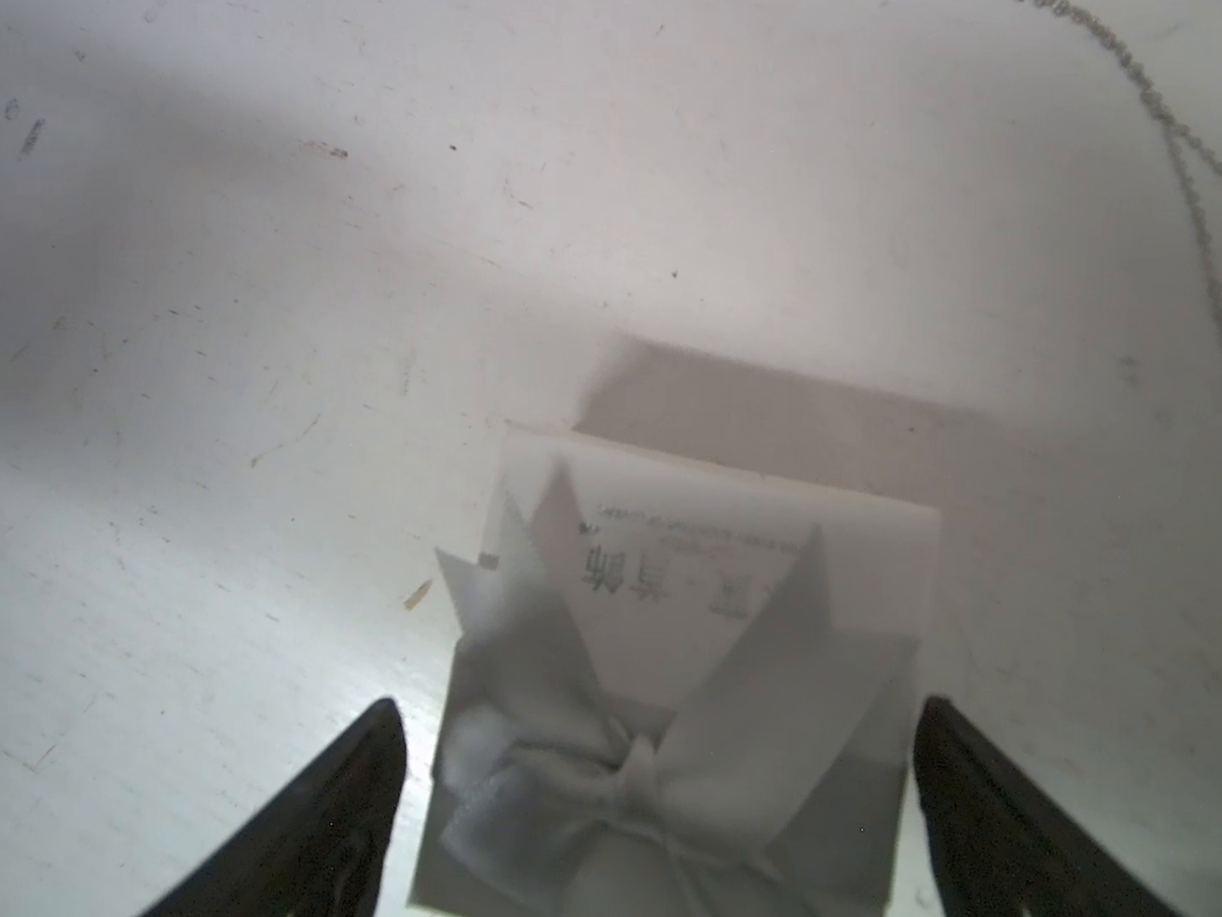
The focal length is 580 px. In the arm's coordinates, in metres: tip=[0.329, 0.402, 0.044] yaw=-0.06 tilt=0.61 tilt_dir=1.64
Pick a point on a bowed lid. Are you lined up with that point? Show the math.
Bowed lid: pixel (696, 603)
Going straight down, the gripper lands at: (663, 728)
Gap right in the image ~ 0.006 m
Gap up in the image ~ 0.019 m
Image right, in the arm's axes = (cos(yaw), sin(yaw)) = (cos(-0.06), sin(-0.06)) = (0.998, -0.060)
Image up, in the arm's axes = (-sin(yaw), cos(yaw)) = (0.060, 0.998)
Move = gap right * image right + gap up * image up = 0.006 * (0.998, -0.060) + 0.019 * (0.060, 0.998) = (0.007, 0.019) m
Target = tip + move = (0.329, 0.402) + (0.007, 0.019) = (0.336, 0.421) m
Length of the move = sqrt(0.007**2 + 0.019**2) = 0.02025 m
Lined up (within 0.02 m)? 0.02025 >= 0.02, so no
